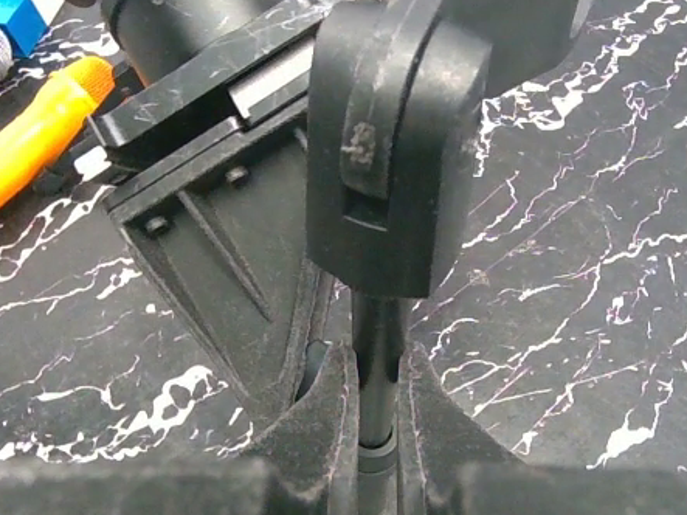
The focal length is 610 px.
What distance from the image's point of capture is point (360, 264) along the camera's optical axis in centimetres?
9.4

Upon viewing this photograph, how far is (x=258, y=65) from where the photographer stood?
17.2cm

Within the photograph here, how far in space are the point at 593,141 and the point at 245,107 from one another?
1.082 ft

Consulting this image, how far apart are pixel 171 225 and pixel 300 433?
0.117 meters

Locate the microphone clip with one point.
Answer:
(396, 132)

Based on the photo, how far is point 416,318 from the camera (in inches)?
14.48

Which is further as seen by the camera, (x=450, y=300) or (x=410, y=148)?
(x=450, y=300)

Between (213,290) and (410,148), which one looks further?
(213,290)

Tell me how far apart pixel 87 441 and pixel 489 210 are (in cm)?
28.2

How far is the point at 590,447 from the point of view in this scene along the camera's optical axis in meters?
0.320

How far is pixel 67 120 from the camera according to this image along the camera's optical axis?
1.403 feet

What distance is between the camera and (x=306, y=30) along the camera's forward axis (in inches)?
6.54

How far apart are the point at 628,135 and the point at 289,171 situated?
0.335 metres

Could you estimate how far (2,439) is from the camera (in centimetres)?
35.1

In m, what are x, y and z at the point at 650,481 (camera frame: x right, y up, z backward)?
(0.017, -0.012, -0.032)

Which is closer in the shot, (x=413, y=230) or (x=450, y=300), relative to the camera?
(x=413, y=230)

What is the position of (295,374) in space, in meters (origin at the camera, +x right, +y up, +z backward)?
(-0.015, -0.037, -0.192)

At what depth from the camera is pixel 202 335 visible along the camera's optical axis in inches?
7.59
